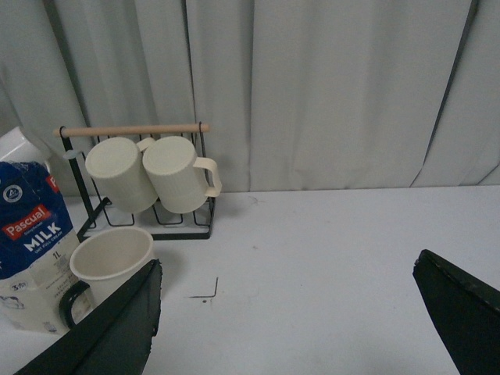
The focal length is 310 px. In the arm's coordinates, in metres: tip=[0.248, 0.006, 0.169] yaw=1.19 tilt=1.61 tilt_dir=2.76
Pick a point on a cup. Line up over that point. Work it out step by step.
Cup: at (110, 262)
Where the gripper would land: below the picture
Offset right in the picture: about -0.205 m
Offset up in the picture: about 0.248 m
Picture right, in the arm's axes = (cos(yaw), sin(yaw)) = (cos(1.19), sin(1.19)) = (0.372, 0.928)
Picture up, in the arm's axes = (-sin(yaw), cos(yaw)) = (-0.928, 0.372)
Move = offset right * picture right + offset up * picture up = -0.205 * (0.372, 0.928) + 0.248 * (-0.928, 0.372) = (-0.306, -0.098) m
Goal = tip + move = (0.248, 0.006) + (-0.306, -0.098) = (-0.058, -0.092) m
Length of the move = sqrt((-0.306)^2 + (-0.098)^2) = 0.321 m
Lined up before the move (within 0.02 m)? 0.321 >= 0.02, so no
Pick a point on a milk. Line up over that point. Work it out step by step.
Milk: at (31, 251)
Where the gripper would land: below the picture
Offset right in the picture: about -0.234 m
Offset up in the picture: about 0.168 m
Picture right, in the arm's axes = (cos(yaw), sin(yaw)) = (cos(1.19), sin(1.19)) = (0.372, 0.928)
Picture up, in the arm's axes = (-sin(yaw), cos(yaw)) = (-0.928, 0.372)
Move = offset right * picture right + offset up * picture up = -0.234 * (0.372, 0.928) + 0.168 * (-0.928, 0.372) = (-0.243, -0.155) m
Goal = tip + move = (0.248, 0.006) + (-0.243, -0.155) = (0.005, -0.149) m
Length of the move = sqrt((-0.243)^2 + (-0.155)^2) = 0.288 m
Lined up before the move (within 0.02 m)? 0.288 >= 0.02, so no
